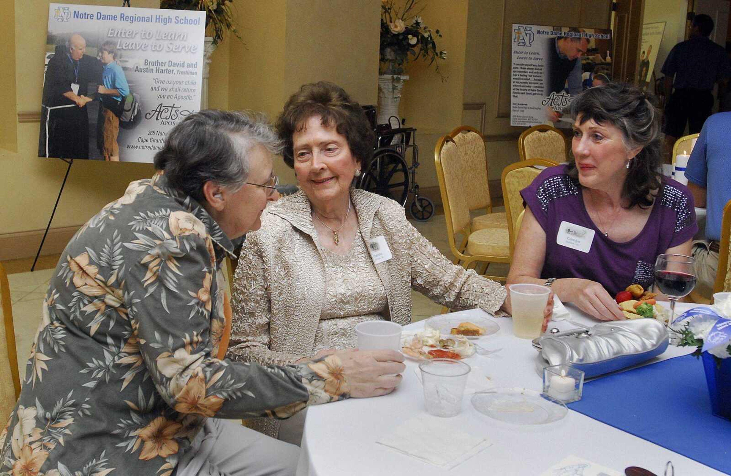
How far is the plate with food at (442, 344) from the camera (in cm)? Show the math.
Opposite edges: (401, 347), (474, 345)
Actual size ≈ 16.0 cm
Size in pixels = √((474 - 401)² + (347 - 345)²) = 73 px
Focal length ≈ 730 px
Distance = focal length · actual size / size in pixels = 730 · 16.0 / 73 = 160.0 cm
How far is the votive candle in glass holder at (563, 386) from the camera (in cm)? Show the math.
Opposite edges: (542, 382), (583, 382)
Actual size ≈ 7.6 cm
Size in pixels = 583 - 542 = 41 px
Distance = focal length · actual size / size in pixels = 730 · 7.6 / 41 = 135.3 cm
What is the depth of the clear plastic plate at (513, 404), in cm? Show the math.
Opposite edges: (473, 406), (566, 406)
Actual size ≈ 16.9 cm
Size in pixels = 566 - 473 = 93 px
Distance = focal length · actual size / size in pixels = 730 · 16.9 / 93 = 132.7 cm
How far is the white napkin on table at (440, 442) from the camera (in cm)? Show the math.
Opposite edges: (377, 441), (489, 443)
Actual size ≈ 18.4 cm
Size in pixels = √((489 - 377)² + (443 - 441)²) = 112 px
Distance = focal length · actual size / size in pixels = 730 · 18.4 / 112 = 119.9 cm
